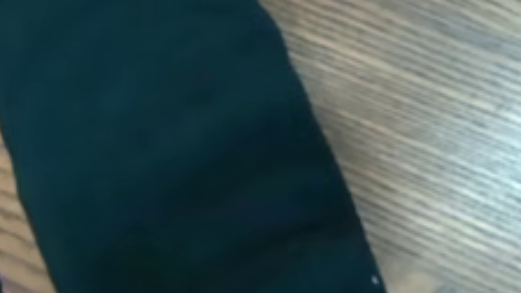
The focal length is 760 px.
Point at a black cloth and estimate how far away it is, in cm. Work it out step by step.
Location: (177, 173)
Opposite edges: (16, 183), (297, 78)
Apparent size = √((297 − 16)² + (183 − 78)²) = 300 px
Real size ≈ 10.0 cm
Distance from the camera = focal length × real size ÷ apparent size = 760 × 10.0 ÷ 300 = 25.3 cm
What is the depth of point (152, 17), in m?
0.25
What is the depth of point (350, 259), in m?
0.23
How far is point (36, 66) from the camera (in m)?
0.25
